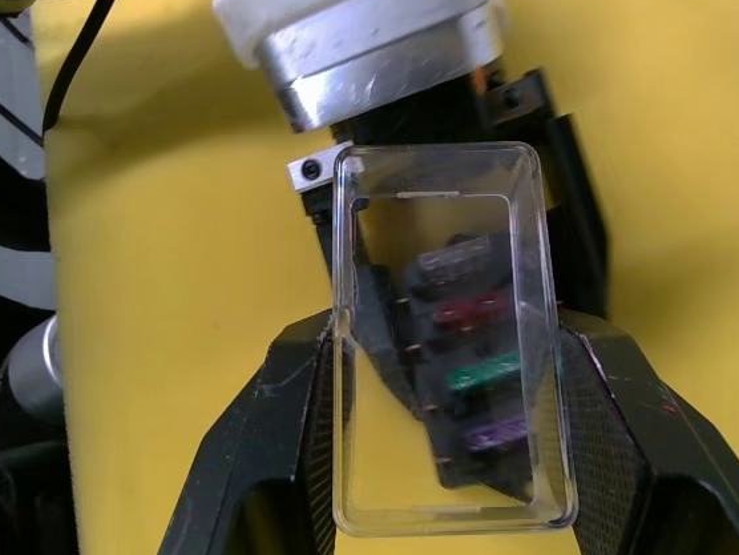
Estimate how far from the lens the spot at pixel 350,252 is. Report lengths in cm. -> 10.1 centimeters
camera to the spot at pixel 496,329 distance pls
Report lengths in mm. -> 100 millimeters
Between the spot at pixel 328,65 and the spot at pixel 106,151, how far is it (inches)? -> 6.2 inches
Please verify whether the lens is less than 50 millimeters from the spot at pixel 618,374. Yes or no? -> no
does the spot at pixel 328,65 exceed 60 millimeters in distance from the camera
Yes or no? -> yes
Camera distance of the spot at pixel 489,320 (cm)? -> 10.1 centimeters
